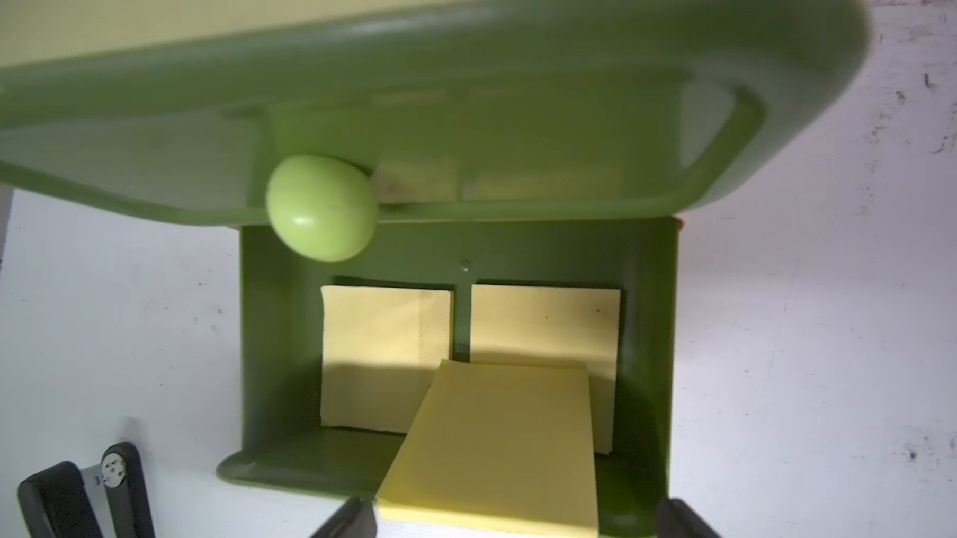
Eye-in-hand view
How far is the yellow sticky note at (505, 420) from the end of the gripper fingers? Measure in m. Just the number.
0.068
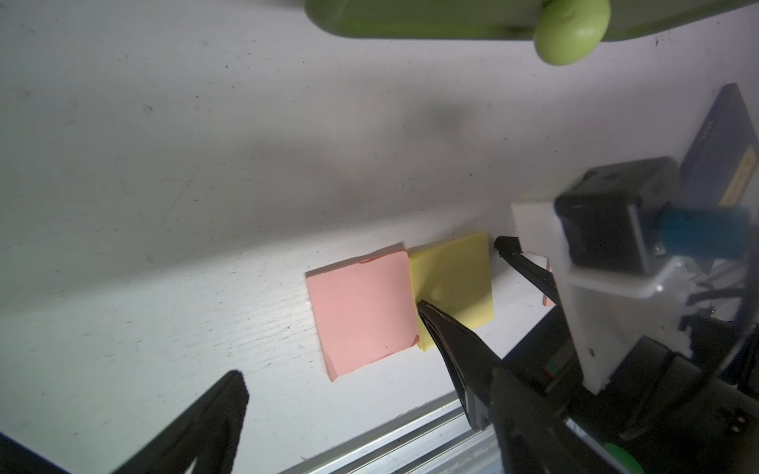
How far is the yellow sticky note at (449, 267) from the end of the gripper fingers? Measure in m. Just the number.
0.145
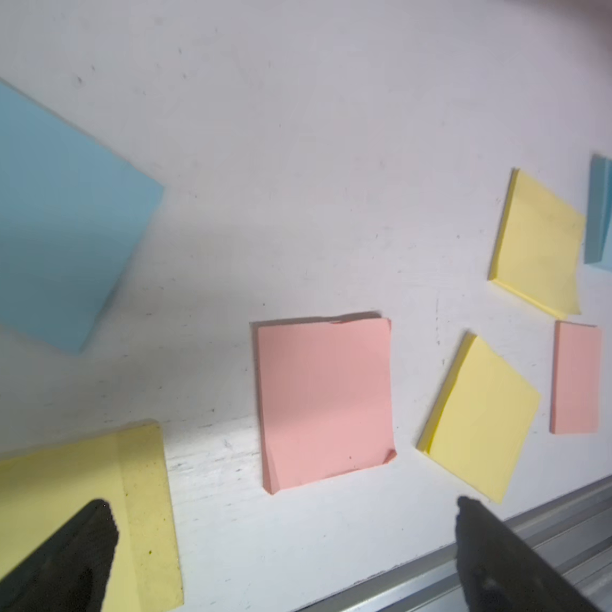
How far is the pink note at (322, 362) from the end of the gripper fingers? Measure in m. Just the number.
0.097
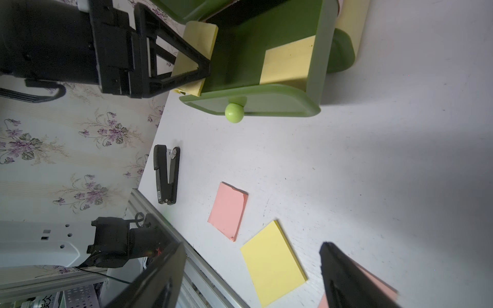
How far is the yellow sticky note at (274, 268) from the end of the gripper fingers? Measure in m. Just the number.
0.174
